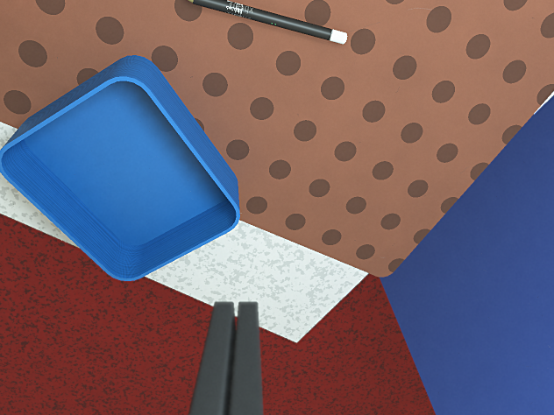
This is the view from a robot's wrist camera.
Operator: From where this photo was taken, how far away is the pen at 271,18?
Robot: 36.0 cm
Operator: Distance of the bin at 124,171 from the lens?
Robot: 42.4 cm
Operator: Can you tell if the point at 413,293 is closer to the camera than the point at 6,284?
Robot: yes
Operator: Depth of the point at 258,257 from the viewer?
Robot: 49.8 cm
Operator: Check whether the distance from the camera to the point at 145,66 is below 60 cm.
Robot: yes
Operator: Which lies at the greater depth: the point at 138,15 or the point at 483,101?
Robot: the point at 483,101
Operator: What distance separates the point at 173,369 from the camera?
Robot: 166.9 cm
